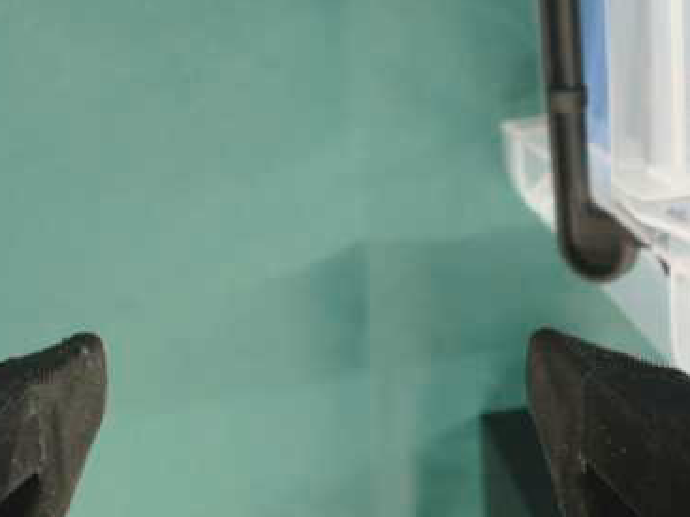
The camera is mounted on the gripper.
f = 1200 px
closer: point x=102, y=61 or the case near x=687, y=96: the case near x=687, y=96
point x=442, y=350 z-depth: 0.414 m
depth reading for point x=352, y=232: 0.394 m
point x=94, y=126 depth estimate: 0.369 m
point x=32, y=260 distance from lens: 0.379 m
point x=234, y=341 depth: 0.400 m
